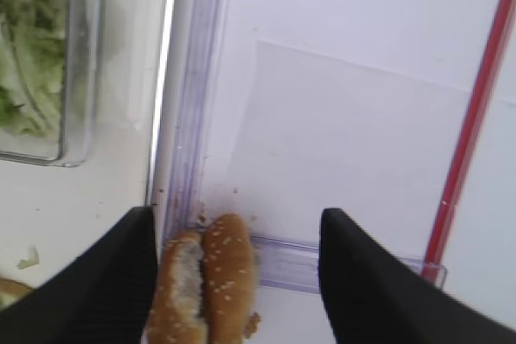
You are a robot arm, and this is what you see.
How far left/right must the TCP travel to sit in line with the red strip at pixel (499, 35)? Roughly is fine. right: 15 cm
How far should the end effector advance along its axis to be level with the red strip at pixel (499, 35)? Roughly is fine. 15 cm
